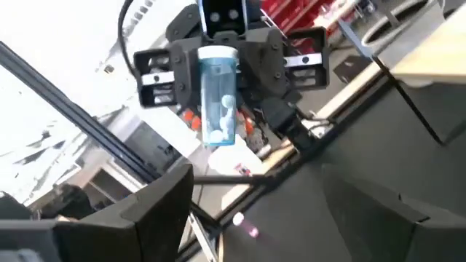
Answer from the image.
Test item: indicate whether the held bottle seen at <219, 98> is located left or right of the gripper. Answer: left
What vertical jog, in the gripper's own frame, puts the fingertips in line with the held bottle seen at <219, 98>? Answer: up by 0.023 m
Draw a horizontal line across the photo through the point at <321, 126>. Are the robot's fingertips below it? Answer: yes
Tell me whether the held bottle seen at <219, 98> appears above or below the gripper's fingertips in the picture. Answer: above
